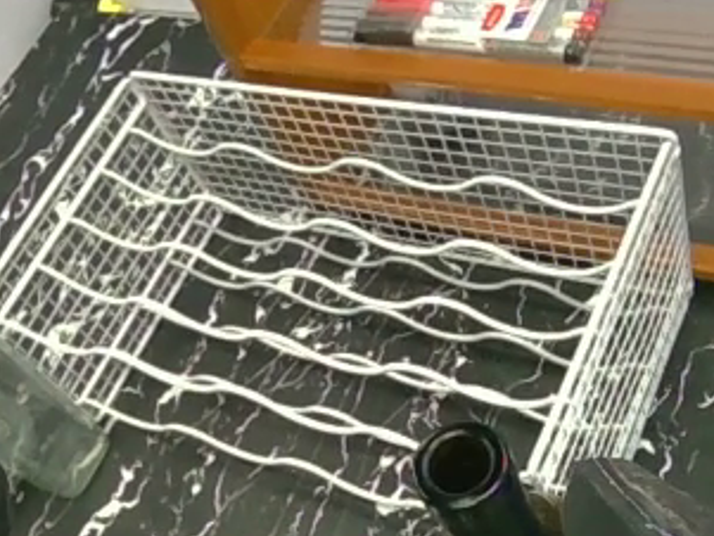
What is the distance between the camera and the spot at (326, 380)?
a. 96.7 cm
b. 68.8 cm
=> b. 68.8 cm
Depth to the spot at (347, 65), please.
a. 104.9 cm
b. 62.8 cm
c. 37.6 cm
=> b. 62.8 cm
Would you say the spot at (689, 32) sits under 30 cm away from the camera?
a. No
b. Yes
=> a. No
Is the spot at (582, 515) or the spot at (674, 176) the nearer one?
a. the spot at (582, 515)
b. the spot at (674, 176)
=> a. the spot at (582, 515)
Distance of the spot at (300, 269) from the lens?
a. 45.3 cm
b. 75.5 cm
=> b. 75.5 cm
